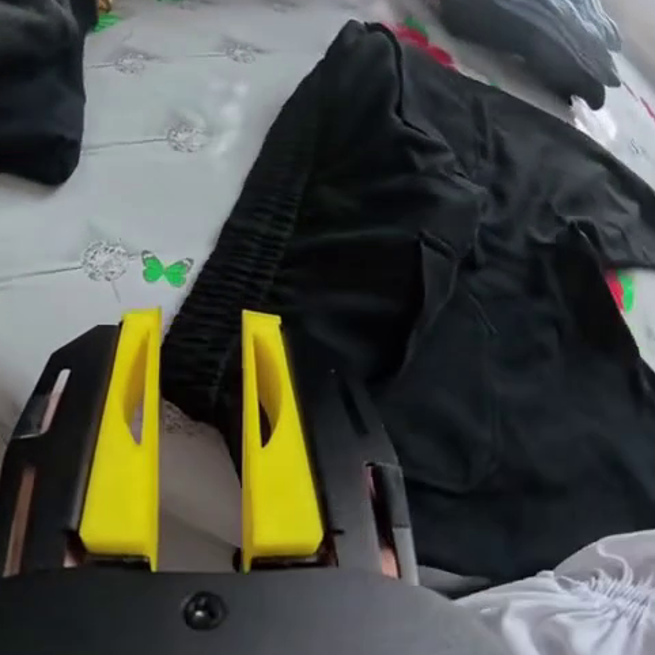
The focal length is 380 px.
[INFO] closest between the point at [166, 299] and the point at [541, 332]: The point at [166, 299].
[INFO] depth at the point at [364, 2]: 44.2 cm.
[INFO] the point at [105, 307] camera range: 21.3 cm.
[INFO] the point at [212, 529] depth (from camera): 22.8 cm.
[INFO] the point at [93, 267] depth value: 21.7 cm.
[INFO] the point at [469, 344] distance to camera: 30.2 cm.
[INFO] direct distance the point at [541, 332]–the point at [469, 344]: 9.3 cm.
